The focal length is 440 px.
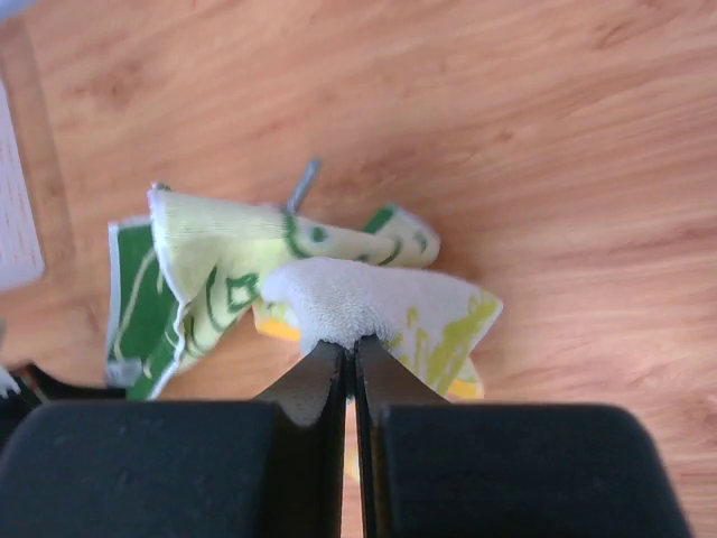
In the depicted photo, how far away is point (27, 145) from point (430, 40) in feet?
1.740

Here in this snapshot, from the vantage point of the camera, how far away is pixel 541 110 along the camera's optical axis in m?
0.357

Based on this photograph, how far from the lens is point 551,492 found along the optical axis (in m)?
0.030

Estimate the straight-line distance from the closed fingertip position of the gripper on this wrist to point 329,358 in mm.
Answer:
47

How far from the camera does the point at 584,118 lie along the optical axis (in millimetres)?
346

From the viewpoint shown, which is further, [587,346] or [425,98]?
[425,98]

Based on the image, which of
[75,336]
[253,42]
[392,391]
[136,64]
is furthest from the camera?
[75,336]

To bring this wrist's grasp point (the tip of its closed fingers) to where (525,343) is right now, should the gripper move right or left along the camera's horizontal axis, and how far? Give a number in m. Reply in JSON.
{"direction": "right", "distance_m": 0.148}

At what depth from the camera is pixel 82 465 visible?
0.102ft

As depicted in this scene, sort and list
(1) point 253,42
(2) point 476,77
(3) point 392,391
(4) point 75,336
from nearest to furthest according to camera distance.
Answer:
(3) point 392,391 → (2) point 476,77 → (1) point 253,42 → (4) point 75,336

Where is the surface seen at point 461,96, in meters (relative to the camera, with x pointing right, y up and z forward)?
(0.094, 0.149, 0.378)

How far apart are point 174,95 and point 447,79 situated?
0.988ft

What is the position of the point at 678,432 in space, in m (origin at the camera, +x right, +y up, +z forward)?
(0.253, -0.129, 0.334)

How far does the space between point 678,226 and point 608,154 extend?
76 mm

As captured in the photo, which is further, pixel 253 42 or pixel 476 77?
pixel 253 42

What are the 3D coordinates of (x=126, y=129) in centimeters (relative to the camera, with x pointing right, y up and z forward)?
(-26.8, 16.2, 50.6)

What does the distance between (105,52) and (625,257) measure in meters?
0.594

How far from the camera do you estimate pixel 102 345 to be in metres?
0.535

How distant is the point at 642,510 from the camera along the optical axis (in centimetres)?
2.9

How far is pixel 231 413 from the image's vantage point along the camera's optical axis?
33 mm

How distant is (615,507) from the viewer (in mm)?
29

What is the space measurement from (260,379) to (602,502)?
18.01 inches

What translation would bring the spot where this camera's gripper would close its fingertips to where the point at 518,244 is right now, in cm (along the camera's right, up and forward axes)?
(14.1, 3.9, 21.9)

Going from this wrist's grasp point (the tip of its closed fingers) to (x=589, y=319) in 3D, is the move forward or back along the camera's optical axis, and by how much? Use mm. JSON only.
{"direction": "forward", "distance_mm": 203}

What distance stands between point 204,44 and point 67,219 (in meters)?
0.282

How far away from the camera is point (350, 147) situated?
41.4 centimetres
